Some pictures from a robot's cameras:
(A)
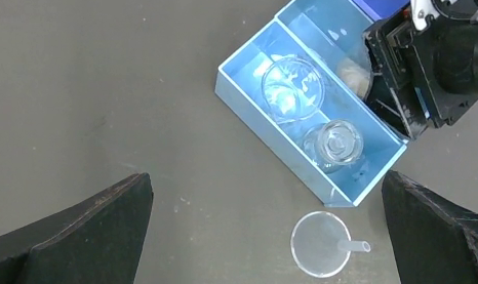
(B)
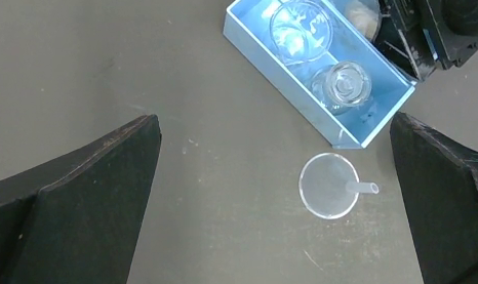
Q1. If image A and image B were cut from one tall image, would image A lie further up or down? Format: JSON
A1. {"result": "up"}

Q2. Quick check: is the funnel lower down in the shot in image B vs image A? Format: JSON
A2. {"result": "no"}

